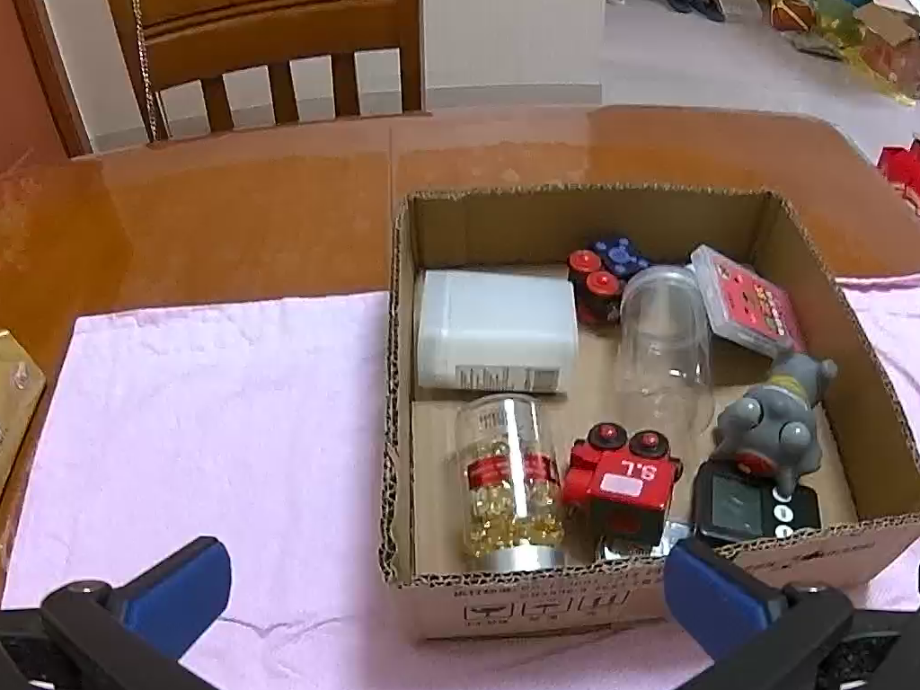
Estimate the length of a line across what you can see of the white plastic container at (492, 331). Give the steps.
True size ≈ 8.1 cm
Edges: (417, 327), (577, 338)
Apparent size = √((577 − 417)² + (338 − 327)²) = 160 px
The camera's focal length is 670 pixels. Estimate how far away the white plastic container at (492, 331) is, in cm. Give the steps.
Distance = focal length × true size ÷ apparent size = 670 × 8.1 ÷ 160 = 33.9 cm
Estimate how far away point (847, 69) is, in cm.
244.3
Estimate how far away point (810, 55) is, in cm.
250.6
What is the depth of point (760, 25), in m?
2.71
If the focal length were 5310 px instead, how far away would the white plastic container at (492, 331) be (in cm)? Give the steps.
Distance = focal length × true size ÷ apparent size = 5310 × 8.1 ÷ 160 = 268.8 cm
